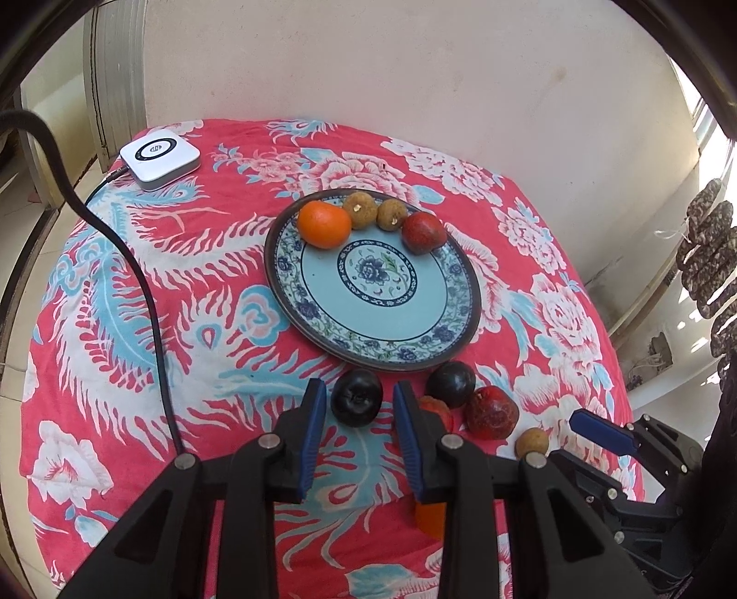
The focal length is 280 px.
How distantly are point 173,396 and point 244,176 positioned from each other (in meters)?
0.183

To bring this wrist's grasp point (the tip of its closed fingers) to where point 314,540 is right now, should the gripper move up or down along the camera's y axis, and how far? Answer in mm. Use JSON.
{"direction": "down", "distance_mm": 70}

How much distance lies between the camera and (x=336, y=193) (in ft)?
0.666

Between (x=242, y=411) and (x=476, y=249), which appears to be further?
(x=476, y=249)

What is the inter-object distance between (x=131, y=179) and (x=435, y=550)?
1.164 feet

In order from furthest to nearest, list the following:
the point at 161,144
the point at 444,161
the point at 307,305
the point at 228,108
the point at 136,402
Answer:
the point at 444,161 > the point at 228,108 > the point at 161,144 > the point at 307,305 > the point at 136,402

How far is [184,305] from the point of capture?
0.139 m

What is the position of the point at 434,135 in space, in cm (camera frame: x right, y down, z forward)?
(10.6, -24.6, 31.8)

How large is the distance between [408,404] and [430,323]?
8.8cm

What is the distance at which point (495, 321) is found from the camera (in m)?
0.202

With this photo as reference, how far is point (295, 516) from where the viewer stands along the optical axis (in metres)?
0.104

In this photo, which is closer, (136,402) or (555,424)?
(136,402)

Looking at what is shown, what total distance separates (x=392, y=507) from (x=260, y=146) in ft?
1.015

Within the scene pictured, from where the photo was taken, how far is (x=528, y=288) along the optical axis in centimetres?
24.2

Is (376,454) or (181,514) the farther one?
(376,454)

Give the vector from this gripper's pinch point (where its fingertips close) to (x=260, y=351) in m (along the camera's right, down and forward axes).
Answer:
(-0.050, -0.016, 0.010)

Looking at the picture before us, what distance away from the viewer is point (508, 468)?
67mm

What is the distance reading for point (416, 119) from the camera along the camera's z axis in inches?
11.62

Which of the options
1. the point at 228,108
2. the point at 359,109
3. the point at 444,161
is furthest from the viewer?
the point at 444,161

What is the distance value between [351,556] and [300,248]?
0.181 metres

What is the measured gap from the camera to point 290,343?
0.148 metres

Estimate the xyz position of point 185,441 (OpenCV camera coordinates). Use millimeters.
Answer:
(-81, 59, 106)

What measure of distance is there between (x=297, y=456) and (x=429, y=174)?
1.046 feet

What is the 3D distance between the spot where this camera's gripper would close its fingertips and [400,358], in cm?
3.5

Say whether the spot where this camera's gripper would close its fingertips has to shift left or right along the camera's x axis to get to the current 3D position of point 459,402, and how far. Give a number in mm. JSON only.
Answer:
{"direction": "right", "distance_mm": 55}

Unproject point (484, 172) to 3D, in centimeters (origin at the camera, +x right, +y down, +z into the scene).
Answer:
(19.9, -22.3, 36.7)

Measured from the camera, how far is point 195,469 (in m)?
0.061
